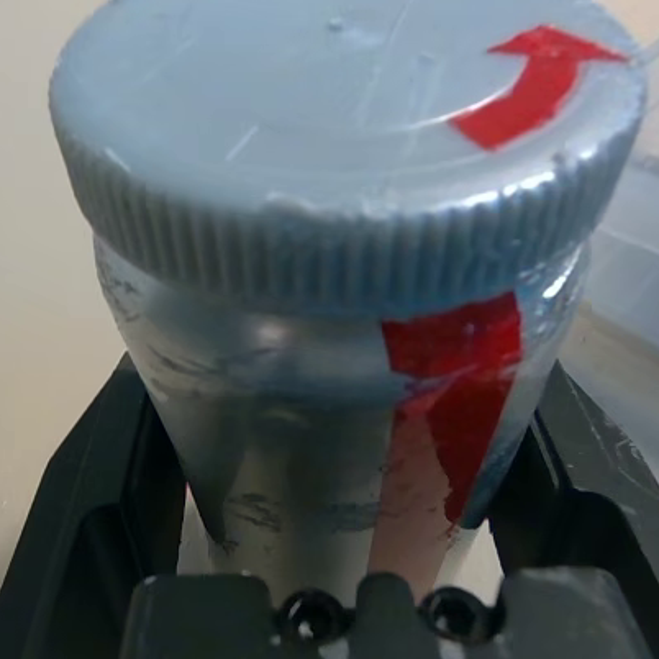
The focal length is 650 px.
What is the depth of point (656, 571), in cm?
6.8
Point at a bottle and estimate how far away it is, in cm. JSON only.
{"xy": [345, 153], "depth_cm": 5.2}
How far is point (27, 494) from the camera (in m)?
0.162
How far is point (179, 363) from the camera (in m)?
0.067
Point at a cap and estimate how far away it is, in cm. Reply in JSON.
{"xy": [381, 128], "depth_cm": 5.4}
